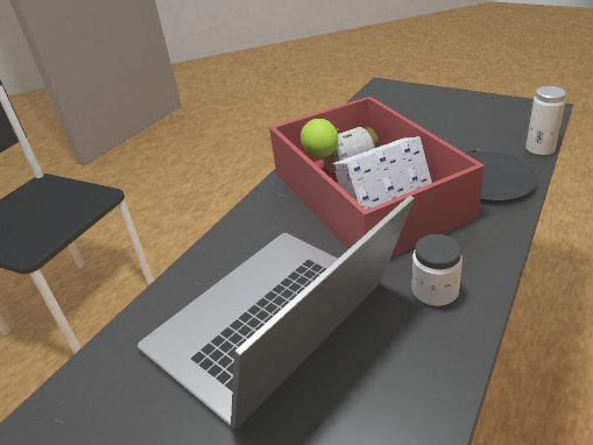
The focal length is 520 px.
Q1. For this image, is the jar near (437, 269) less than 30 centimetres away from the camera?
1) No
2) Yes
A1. 1

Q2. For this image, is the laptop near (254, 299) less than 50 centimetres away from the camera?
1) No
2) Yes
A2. 1

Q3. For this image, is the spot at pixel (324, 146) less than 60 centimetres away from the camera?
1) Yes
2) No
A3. 2

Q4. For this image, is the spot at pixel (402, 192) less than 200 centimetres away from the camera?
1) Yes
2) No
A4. 1

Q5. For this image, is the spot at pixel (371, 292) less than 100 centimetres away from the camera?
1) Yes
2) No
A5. 1

